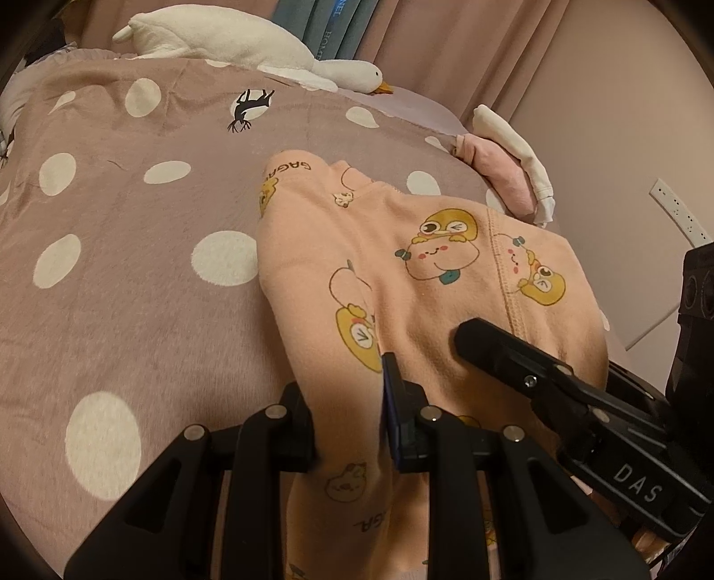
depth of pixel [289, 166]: 12.5 centimetres
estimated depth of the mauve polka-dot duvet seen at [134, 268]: 17.2 centimetres
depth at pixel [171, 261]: 19.2 centimetres
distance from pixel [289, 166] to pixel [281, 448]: 12.3 centimetres
